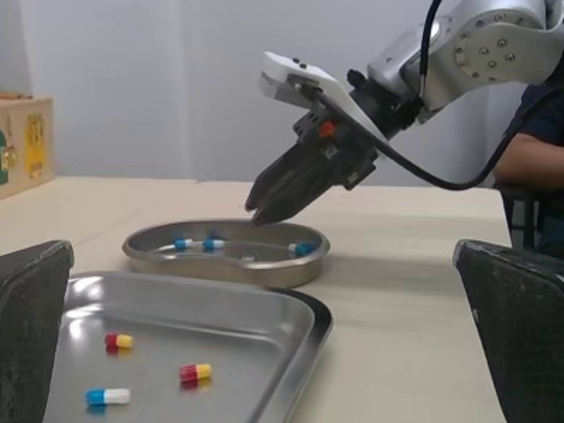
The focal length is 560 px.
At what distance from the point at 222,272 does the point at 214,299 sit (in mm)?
53

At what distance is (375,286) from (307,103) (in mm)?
141

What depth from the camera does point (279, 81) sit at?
36.5 centimetres

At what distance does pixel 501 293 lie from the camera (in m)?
0.092

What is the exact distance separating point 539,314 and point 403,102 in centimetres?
35.0

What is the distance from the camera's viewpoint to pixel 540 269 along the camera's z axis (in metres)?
0.082

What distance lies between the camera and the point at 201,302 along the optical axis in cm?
36.2

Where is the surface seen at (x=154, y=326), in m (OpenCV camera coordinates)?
(-0.084, 0.076, 0.366)

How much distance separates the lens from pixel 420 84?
410mm

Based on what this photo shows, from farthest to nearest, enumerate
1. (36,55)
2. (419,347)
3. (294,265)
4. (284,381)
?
1. (36,55)
2. (294,265)
3. (419,347)
4. (284,381)

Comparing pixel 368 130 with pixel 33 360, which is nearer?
pixel 33 360

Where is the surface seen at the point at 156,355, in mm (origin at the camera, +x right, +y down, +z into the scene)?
(-76, 87, 331)

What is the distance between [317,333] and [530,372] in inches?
9.22

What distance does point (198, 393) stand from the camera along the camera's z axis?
0.292 m

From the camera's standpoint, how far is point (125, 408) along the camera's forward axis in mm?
281

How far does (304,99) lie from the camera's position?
0.381 meters

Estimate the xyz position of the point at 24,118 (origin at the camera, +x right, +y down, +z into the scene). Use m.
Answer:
(-0.364, -0.133, 0.757)

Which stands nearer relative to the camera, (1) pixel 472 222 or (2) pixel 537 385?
(2) pixel 537 385

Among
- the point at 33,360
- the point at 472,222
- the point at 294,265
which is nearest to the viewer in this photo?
the point at 33,360

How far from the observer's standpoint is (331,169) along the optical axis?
409 millimetres

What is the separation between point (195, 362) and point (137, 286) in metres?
0.083

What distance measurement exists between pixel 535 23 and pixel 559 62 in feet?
0.109

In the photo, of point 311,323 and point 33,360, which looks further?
point 311,323
